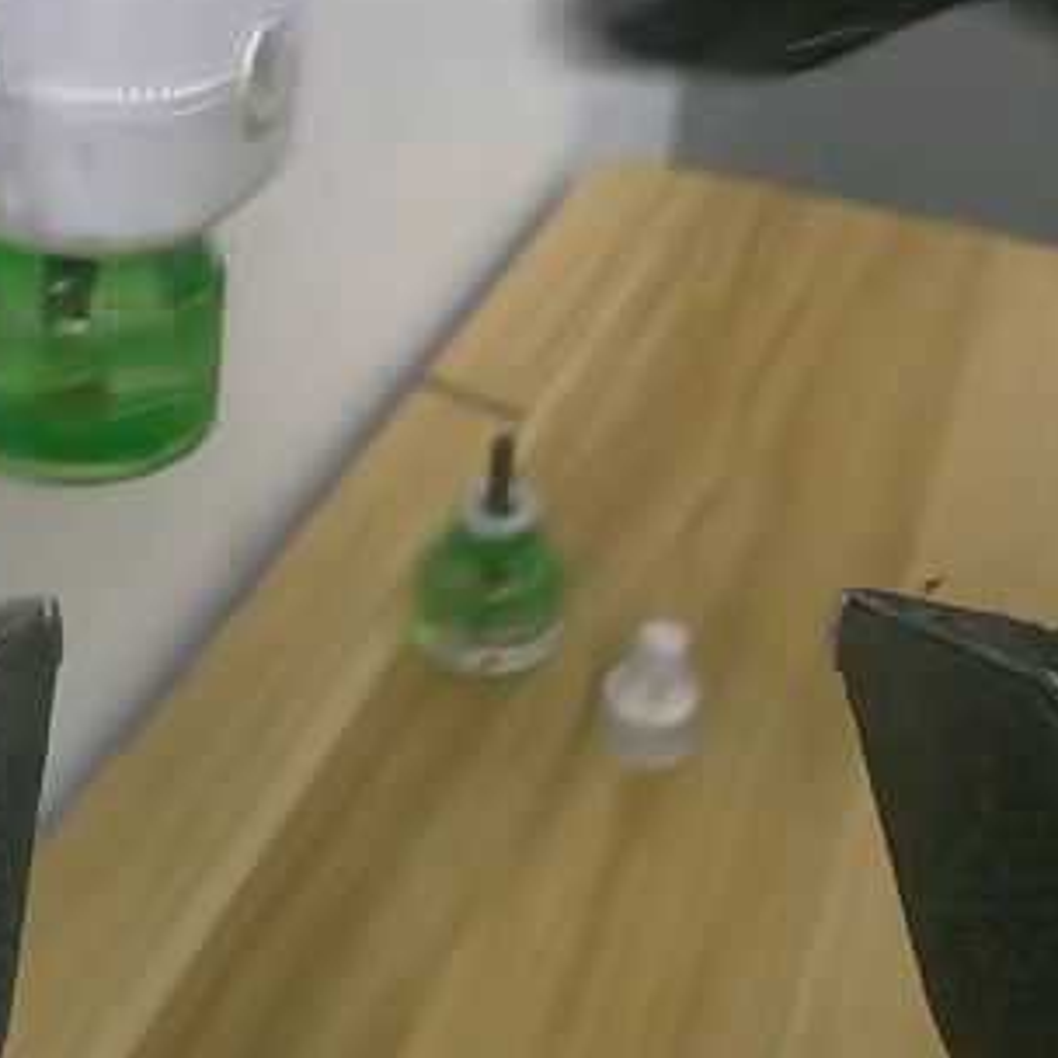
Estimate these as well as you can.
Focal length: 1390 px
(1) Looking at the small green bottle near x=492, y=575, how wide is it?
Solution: about 3.8 cm
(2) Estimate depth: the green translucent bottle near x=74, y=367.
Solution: about 18.4 cm
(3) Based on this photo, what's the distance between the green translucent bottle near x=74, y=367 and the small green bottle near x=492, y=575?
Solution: about 23.4 cm
